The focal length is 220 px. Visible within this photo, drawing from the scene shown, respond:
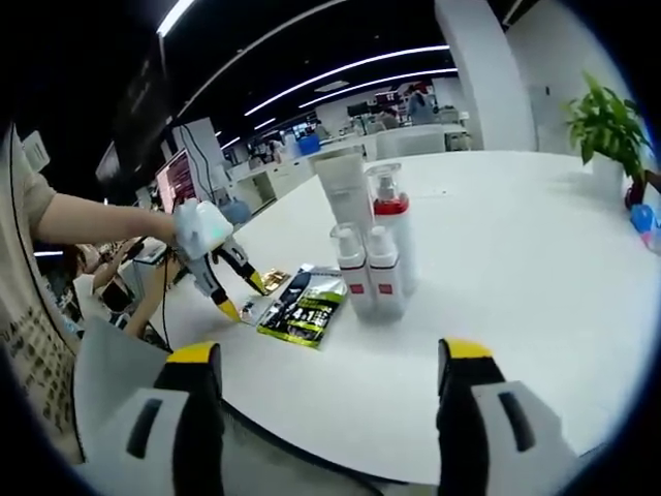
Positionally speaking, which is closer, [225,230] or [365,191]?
[365,191]

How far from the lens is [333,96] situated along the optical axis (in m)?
4.496

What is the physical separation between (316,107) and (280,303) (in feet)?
19.005

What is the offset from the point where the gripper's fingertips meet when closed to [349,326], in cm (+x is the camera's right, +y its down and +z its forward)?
(1.6, 4.5, 13.7)

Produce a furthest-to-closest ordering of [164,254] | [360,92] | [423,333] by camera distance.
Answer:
[360,92], [164,254], [423,333]

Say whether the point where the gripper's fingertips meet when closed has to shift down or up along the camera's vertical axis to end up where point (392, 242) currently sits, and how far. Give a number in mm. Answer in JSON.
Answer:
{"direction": "up", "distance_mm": 61}

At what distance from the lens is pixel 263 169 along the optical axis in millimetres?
3118

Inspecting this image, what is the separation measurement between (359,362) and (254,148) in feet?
19.483

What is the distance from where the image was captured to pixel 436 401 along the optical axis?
14.4 centimetres

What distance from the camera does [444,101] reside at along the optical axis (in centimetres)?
379.8

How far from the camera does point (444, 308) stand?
0.234 metres

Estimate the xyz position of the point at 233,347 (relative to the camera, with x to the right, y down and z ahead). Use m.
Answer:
(-0.144, 0.152, 0.284)

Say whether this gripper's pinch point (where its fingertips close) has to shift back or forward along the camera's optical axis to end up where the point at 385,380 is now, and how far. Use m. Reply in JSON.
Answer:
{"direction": "forward", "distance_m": 0.057}

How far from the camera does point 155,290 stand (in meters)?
0.483

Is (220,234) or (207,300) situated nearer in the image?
(220,234)

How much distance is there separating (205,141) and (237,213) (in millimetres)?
2165

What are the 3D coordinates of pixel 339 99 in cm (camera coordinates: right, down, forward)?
(27.1, -368.7, 450.2)

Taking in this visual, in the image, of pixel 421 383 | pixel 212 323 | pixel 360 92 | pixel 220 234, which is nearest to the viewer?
pixel 421 383

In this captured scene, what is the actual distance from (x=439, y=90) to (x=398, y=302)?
5.814 metres

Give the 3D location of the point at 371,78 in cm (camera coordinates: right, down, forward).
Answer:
(102.9, -407.5, 396.8)

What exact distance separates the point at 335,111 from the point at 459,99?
3.158m

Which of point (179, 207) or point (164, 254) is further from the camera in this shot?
point (164, 254)

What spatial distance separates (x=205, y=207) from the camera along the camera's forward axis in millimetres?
255

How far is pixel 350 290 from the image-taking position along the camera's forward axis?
24.8cm

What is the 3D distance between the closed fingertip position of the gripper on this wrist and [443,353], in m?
0.061

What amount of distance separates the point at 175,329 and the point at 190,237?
276 millimetres

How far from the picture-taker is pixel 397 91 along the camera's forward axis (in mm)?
3839
